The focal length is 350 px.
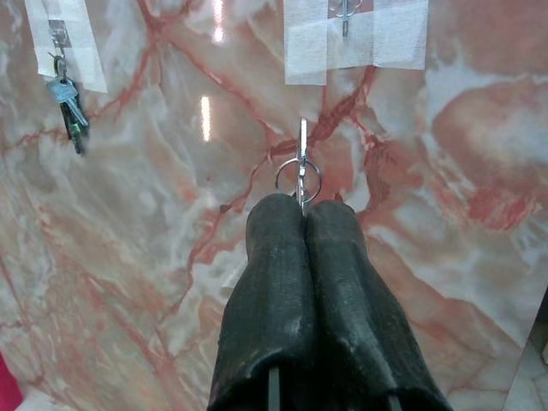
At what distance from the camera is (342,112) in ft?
0.86

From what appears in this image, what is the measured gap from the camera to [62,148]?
0.41 m

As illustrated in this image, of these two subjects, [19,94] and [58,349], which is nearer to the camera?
[19,94]

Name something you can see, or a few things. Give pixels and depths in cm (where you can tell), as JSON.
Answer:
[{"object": "key", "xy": [301, 163]}, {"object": "empty taped hook", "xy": [346, 14], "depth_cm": 23.5}]

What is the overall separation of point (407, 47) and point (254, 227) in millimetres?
201

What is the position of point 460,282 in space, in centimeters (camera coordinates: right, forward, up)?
(14.7, 27.3, -6.2)

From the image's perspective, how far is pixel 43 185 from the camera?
1.474 feet

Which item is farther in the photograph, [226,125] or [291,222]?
[226,125]

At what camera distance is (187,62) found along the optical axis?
0.980 feet

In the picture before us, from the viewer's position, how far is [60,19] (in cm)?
33.7

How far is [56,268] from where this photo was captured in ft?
1.68

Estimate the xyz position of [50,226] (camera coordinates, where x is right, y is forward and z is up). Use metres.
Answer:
(-0.315, 0.478, -0.030)

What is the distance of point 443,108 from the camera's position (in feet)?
0.76

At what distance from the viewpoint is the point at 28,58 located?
0.37 metres

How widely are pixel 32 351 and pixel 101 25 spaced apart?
64.2 cm

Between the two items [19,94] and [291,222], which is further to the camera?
[19,94]

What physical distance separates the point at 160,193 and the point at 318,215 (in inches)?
12.22

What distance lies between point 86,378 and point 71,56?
544 millimetres
